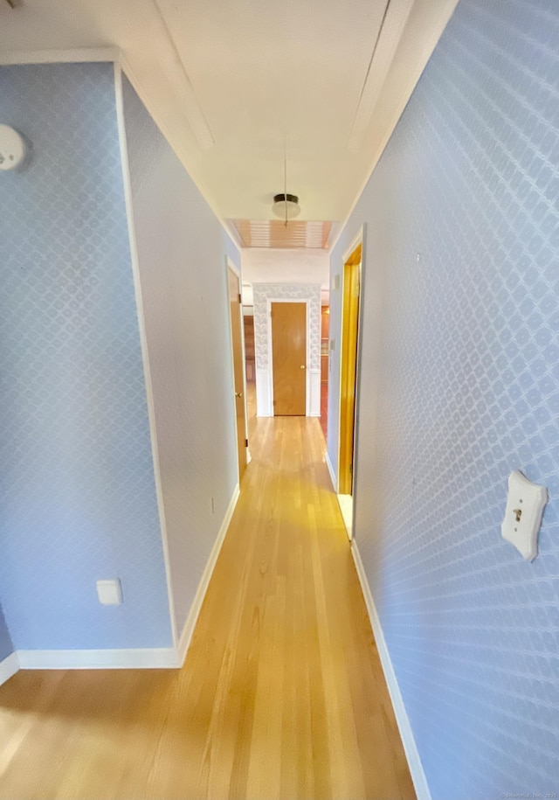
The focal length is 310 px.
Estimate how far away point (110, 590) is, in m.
1.299
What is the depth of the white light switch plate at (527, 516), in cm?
56.5
